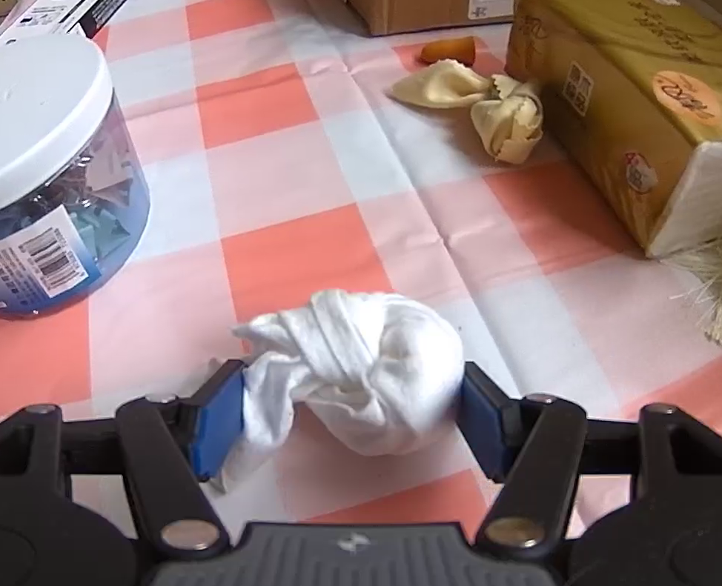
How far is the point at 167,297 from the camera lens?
19.5 cm

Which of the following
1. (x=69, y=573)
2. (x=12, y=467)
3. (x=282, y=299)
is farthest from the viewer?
(x=282, y=299)

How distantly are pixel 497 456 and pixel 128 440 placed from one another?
0.070m

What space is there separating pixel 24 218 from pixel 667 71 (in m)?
0.236

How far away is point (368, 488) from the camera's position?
0.502 ft

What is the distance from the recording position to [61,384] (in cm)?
17.3

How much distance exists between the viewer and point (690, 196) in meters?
0.172

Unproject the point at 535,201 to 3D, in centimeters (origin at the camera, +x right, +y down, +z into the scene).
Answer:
(7.2, -3.7, 21.9)

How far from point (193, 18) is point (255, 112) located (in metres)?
0.126

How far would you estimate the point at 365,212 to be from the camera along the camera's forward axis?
0.710 ft

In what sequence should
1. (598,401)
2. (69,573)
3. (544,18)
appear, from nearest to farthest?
(69,573), (598,401), (544,18)

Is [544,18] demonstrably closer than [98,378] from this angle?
No

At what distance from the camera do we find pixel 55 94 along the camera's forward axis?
15.9 cm

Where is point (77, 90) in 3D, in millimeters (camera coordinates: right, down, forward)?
(-96, -67, 160)

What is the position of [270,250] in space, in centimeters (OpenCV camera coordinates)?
(-3.4, -1.6, 20.7)

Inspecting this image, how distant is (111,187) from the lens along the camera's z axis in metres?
0.187

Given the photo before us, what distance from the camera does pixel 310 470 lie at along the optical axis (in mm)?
157

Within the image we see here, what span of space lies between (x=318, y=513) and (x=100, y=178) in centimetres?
13.4

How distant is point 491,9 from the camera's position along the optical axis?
29.4 cm

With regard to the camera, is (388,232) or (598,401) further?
(388,232)

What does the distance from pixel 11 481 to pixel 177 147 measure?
20.5 centimetres

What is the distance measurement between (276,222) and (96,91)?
0.086m

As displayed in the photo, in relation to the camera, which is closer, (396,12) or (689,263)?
(689,263)
